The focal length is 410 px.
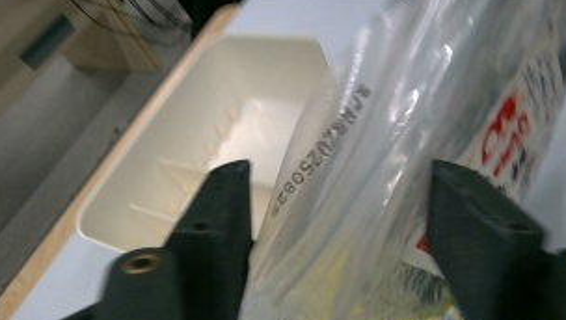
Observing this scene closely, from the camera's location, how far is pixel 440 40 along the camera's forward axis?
0.095 metres

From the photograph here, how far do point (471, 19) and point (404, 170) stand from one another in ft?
0.132

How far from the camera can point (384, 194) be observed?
0.095m

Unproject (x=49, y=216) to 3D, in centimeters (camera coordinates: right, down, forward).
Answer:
(-80.8, 19.7, 142.1)

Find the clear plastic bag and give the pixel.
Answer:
(388,160)

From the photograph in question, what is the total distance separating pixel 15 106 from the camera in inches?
76.65

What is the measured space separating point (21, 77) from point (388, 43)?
151.9cm

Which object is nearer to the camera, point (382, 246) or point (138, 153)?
point (382, 246)

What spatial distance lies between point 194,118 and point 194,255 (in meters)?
0.350

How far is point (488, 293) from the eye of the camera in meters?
0.071

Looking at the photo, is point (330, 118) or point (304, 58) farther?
point (304, 58)

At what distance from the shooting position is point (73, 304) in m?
0.386

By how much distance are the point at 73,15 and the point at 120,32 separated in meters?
0.187

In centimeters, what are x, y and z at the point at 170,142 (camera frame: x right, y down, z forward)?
(-10.6, -1.7, 38.6)

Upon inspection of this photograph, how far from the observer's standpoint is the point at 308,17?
0.543m

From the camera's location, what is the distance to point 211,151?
0.432 metres

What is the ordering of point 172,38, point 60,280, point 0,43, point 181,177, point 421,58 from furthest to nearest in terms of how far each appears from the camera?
point 172,38 > point 0,43 > point 60,280 > point 181,177 > point 421,58

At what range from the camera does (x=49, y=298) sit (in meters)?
0.400
